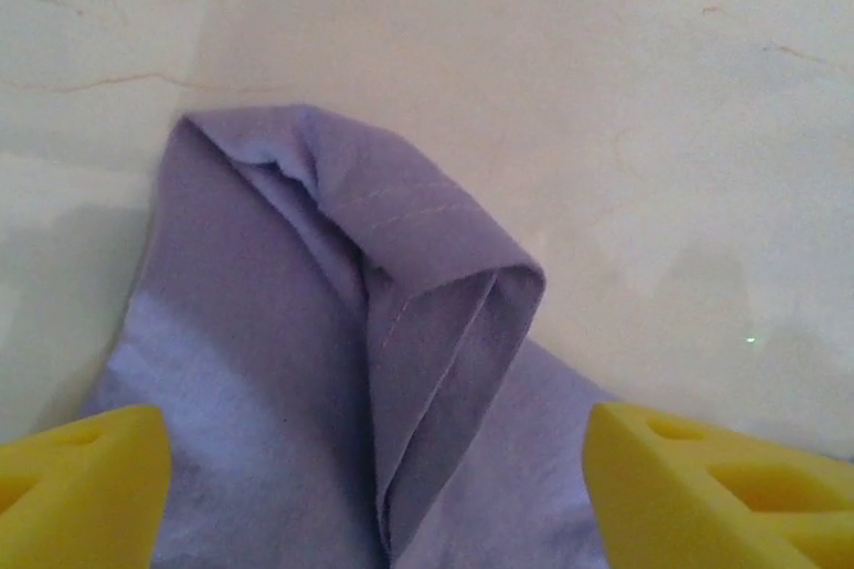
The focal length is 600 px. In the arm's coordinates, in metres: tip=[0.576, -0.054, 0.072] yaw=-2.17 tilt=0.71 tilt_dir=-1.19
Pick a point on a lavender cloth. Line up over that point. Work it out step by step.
Lavender cloth: at (371, 424)
Spot straight below the gripper: (294, 392)
Gap right in the image: about 0.019 m
Gap up in the image: about -0.009 m
Image right, in the arm's axes = (cos(yaw), sin(yaw)) = (cos(-2.17), sin(-2.17)) = (-0.564, -0.826)
Image up, in the arm's axes = (-sin(yaw), cos(yaw)) = (0.826, -0.564)
Move = gap right * image right + gap up * image up = 0.019 * (-0.564, -0.826) + (-0.009) * (0.826, -0.564) = (-0.018, -0.011) m
Target = tip + move = (0.576, -0.054) + (-0.018, -0.011) = (0.558, -0.065) m
Length of the move = sqrt((-0.018)^2 + (-0.011)^2) = 0.021 m
Lined up before the move (within 0.02 m)? 0.021 >= 0.02, so no
